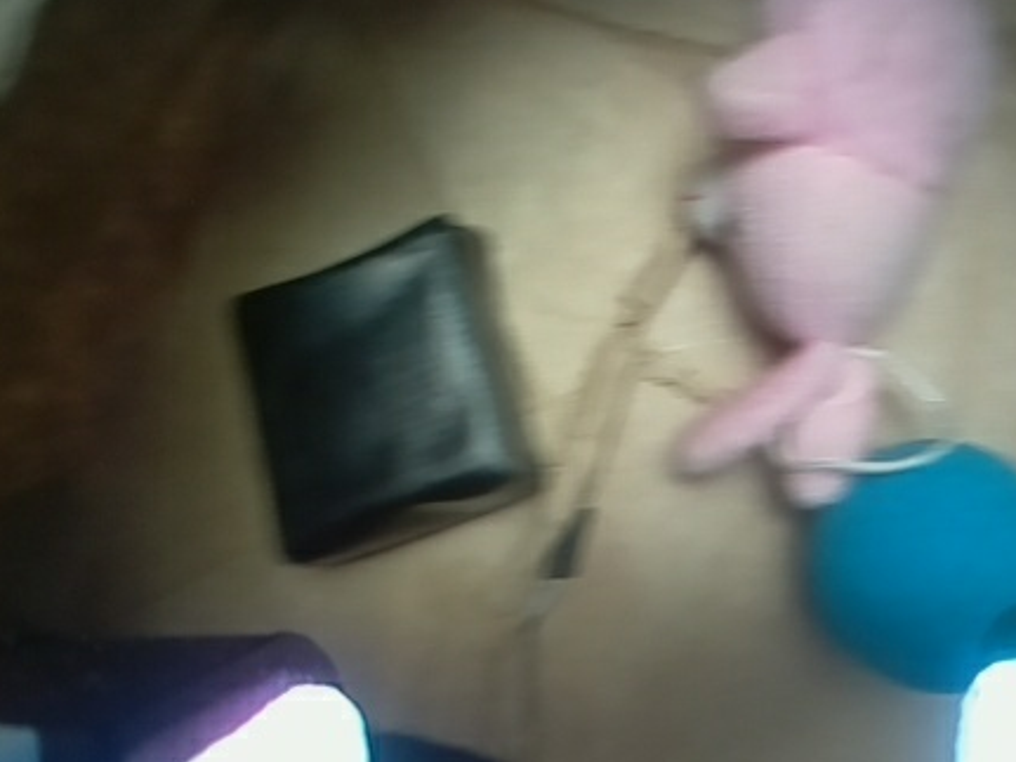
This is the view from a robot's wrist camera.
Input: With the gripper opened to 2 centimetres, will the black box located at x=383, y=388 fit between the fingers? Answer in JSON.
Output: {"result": false}
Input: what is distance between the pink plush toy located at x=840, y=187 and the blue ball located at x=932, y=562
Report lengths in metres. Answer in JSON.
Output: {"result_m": 0.058}
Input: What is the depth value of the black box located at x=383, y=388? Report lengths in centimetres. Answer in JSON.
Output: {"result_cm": 12.7}
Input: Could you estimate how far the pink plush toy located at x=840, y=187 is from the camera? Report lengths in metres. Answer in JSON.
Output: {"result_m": 0.116}
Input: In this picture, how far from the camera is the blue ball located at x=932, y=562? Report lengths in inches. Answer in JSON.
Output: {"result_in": 4.6}
